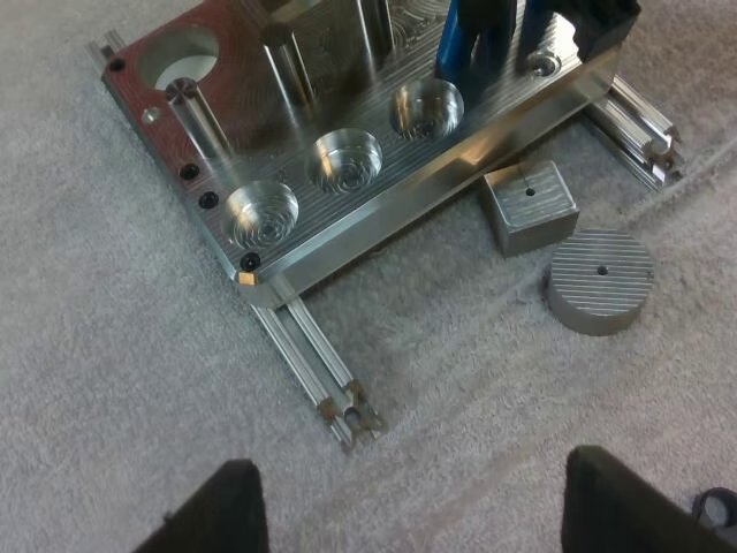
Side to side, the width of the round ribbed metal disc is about 4.9 centimeters.
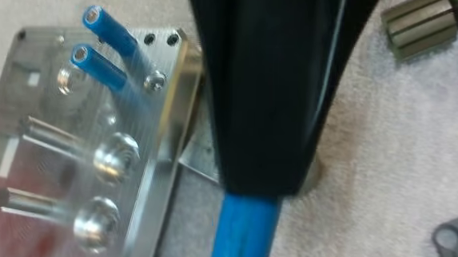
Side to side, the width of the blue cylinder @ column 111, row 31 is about 1.8 centimeters.
